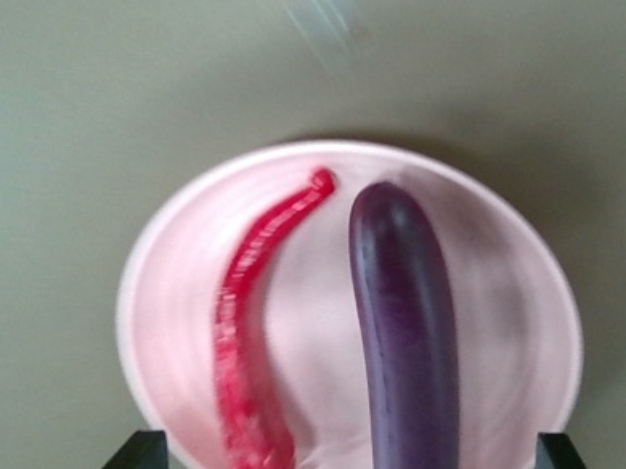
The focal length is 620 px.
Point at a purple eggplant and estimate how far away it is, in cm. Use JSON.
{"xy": [408, 365], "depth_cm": 24.4}
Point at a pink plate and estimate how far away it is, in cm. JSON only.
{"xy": [516, 331], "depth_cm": 27.1}
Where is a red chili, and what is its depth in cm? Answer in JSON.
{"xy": [247, 331], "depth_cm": 27.4}
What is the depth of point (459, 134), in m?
0.25
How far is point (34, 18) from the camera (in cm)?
24.7
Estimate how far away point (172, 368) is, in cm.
28.2
